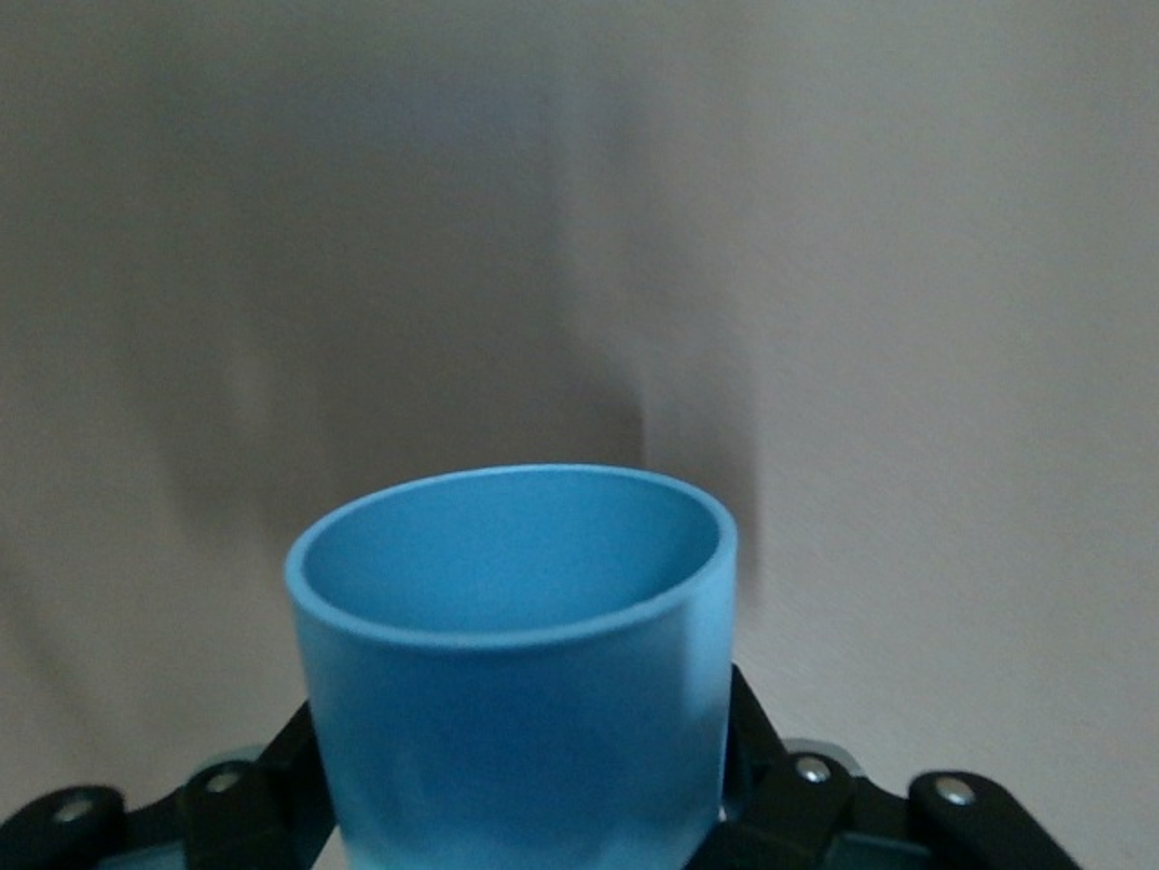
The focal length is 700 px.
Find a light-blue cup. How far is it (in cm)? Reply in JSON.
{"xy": [545, 707], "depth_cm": 9.9}
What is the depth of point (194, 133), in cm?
17.5
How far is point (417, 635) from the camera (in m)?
0.099
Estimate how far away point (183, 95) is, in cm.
17.5
